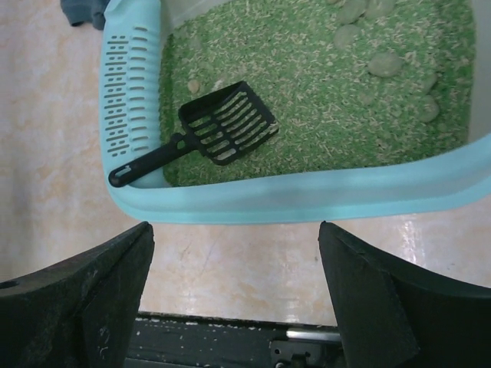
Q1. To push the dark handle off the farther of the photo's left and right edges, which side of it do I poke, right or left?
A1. left

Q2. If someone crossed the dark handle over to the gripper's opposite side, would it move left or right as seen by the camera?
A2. right

